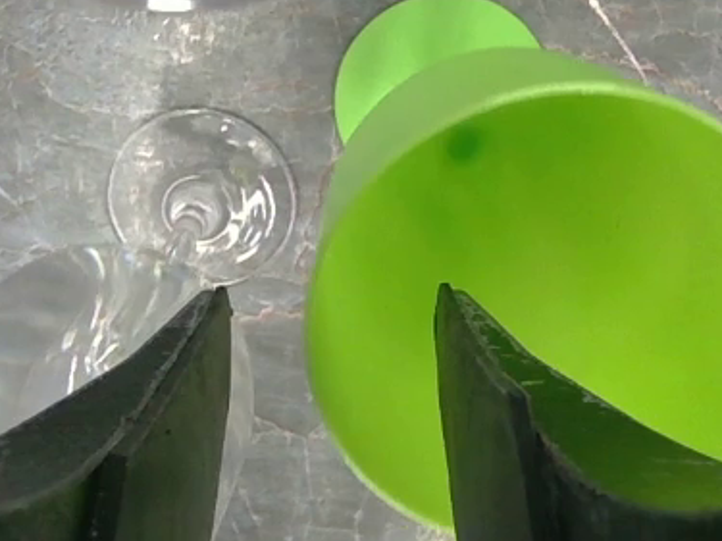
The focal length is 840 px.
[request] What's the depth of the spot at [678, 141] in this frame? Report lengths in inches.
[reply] Approx. 5.7 in
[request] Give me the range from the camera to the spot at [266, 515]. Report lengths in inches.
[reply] Approx. 14.2 in
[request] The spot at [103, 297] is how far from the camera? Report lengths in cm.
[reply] Approx. 31.5 cm
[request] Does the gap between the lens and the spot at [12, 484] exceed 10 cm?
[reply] No
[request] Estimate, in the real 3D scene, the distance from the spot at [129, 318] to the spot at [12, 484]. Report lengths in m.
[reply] Approx. 0.256 m
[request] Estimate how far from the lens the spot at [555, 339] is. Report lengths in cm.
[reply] Approx. 18.5 cm
